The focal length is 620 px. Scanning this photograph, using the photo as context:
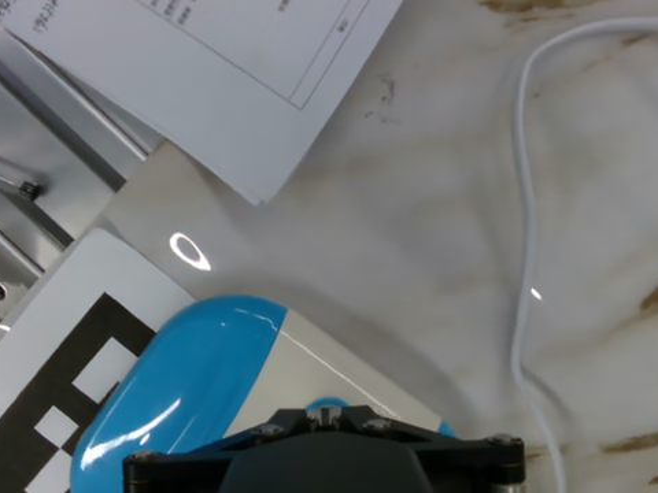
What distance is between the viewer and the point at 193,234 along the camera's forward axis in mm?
294

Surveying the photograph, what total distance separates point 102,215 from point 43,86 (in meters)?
0.064

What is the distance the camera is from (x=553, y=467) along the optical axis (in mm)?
307

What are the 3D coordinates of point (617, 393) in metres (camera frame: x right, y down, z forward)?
(0.139, 0.071, 0.299)

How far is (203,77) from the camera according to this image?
0.894 feet

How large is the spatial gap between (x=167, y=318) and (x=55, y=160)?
91 mm

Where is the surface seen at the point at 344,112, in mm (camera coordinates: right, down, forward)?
(7, -60, 281)

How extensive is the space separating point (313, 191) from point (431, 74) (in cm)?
7.4

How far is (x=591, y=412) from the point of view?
30.1cm

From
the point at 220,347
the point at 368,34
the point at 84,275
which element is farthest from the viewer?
the point at 84,275

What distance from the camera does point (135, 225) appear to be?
0.967ft

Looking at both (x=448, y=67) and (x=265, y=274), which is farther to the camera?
(x=265, y=274)

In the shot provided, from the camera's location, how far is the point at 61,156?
0.962 feet

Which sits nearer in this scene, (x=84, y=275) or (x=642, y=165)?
(x=642, y=165)

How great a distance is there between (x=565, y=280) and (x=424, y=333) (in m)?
0.070

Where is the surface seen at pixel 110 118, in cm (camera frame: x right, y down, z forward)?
(-10.1, -5.9, 28.8)

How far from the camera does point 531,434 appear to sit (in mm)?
304

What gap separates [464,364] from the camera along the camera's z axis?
0.300 meters

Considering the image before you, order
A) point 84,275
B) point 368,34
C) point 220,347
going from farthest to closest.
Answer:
1. point 84,275
2. point 220,347
3. point 368,34

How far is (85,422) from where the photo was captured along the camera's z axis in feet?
1.033

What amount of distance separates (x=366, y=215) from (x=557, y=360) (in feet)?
0.378

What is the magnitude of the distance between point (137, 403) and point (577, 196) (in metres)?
0.223

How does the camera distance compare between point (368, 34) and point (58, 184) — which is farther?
point (58, 184)
